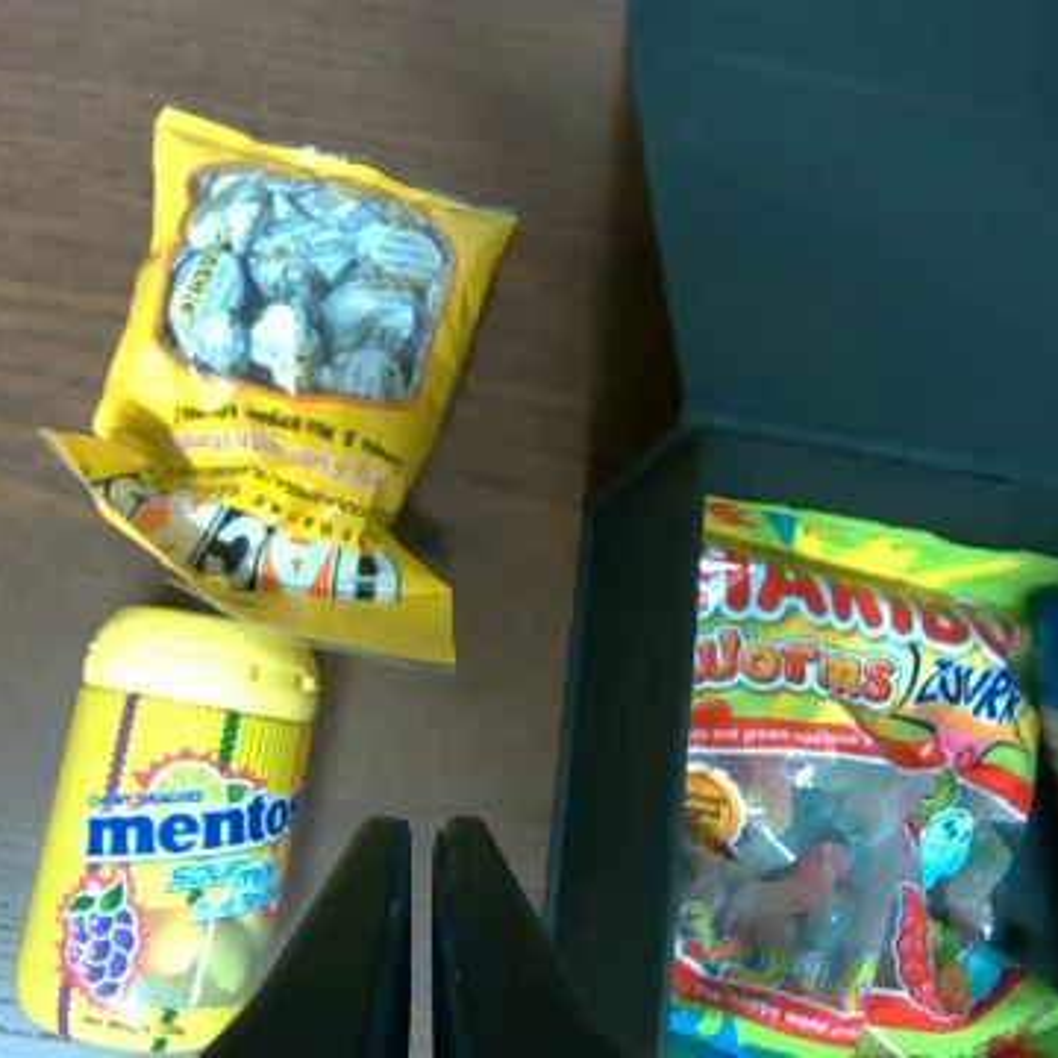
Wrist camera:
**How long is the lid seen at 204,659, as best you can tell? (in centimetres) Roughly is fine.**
~5 cm

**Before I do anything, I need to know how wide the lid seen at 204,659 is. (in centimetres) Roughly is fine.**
~2 cm

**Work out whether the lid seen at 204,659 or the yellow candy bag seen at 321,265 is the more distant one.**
the yellow candy bag

